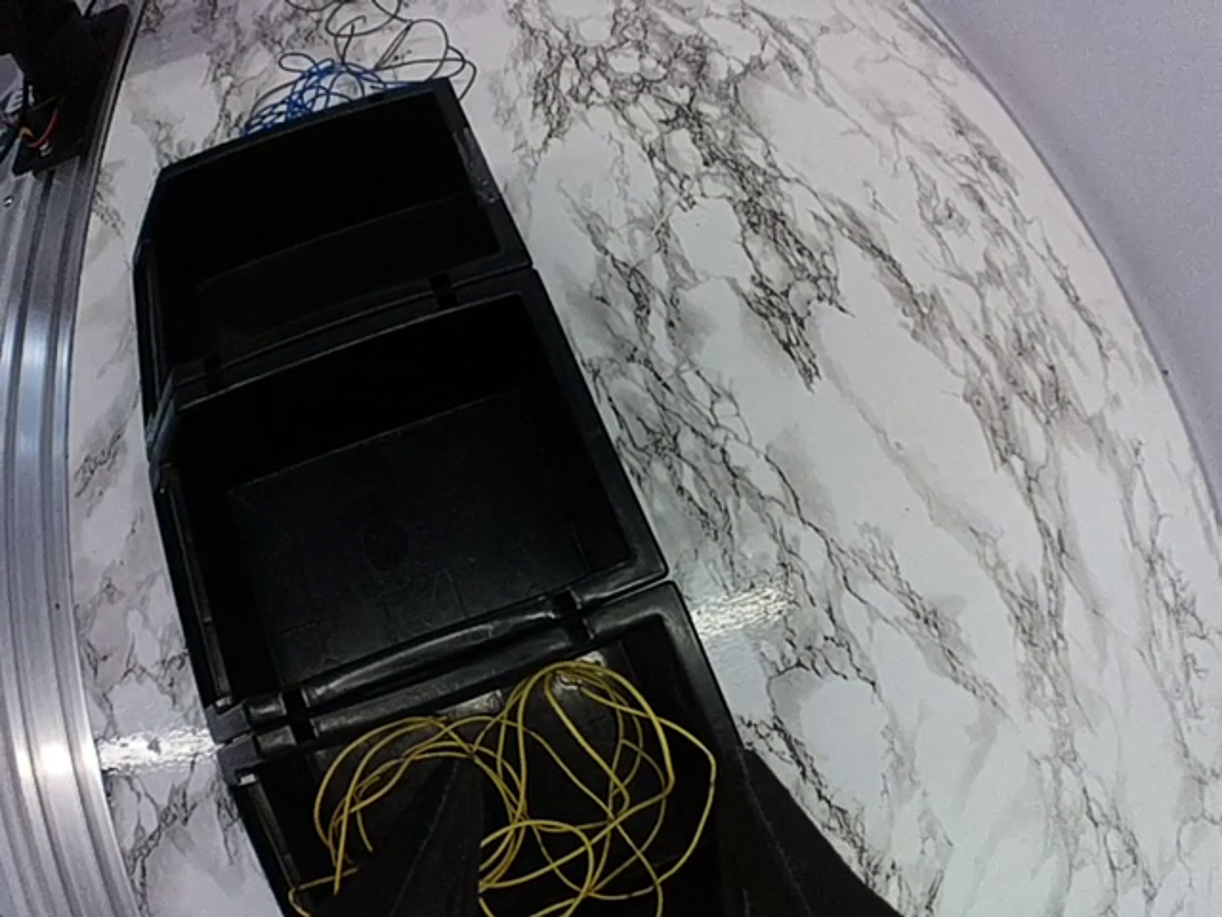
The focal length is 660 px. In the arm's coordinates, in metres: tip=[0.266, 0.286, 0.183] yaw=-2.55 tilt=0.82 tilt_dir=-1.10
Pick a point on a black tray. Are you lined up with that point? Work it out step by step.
Black tray: pixel (316, 220)
Going straight down, the gripper lands at: (548, 727)
Offset right in the image ≈ -0.124 m
Offset up in the image ≈ 0.234 m
Image right, in the arm's axes = (cos(yaw), sin(yaw)) = (cos(-2.55), sin(-2.55)) = (-0.830, -0.558)
Image up, in the arm's axes = (-sin(yaw), cos(yaw)) = (0.558, -0.830)
Move = offset right · image right + offset up · image up = -0.124 · (-0.830, -0.558) + 0.234 · (0.558, -0.830) = (0.233, -0.125) m
Goal = tip + move = (0.266, 0.286) + (0.233, -0.125) = (0.499, 0.161) m
Length of the move = √(0.233² + (-0.125)²) = 0.264 m
Lined up (within 0.02 m)? 0.264 ≥ 0.02, so no
